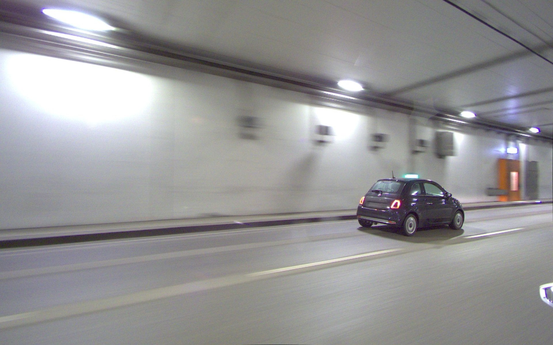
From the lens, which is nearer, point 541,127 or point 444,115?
point 444,115

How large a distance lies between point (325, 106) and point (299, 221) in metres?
5.08

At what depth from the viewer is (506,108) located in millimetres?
15400

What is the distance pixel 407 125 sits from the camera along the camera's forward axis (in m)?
13.8

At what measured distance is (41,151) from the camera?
675cm

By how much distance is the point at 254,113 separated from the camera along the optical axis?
9092 millimetres

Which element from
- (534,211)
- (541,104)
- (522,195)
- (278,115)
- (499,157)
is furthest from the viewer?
(522,195)

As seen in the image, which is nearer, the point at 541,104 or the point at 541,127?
the point at 541,104

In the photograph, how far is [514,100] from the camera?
542 inches

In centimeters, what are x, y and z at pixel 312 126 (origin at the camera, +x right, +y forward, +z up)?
(128, 1085, 176)

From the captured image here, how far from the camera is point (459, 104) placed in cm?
1473

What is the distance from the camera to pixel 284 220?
8.12 m

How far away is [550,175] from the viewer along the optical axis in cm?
2360

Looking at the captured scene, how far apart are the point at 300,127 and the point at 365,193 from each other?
429 cm

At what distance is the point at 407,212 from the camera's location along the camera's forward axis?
742 cm

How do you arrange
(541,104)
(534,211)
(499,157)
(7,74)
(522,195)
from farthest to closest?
(522,195)
(499,157)
(541,104)
(534,211)
(7,74)

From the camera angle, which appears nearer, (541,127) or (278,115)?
(278,115)

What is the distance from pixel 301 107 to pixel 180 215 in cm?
565

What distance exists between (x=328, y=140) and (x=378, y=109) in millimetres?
3246

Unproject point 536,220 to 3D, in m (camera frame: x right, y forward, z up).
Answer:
(8.94, 9.82, -1.54)

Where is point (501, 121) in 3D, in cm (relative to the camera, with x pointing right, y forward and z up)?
(1484, 1887, 338)

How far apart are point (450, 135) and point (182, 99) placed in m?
13.6

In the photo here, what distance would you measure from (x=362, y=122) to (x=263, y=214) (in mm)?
6556
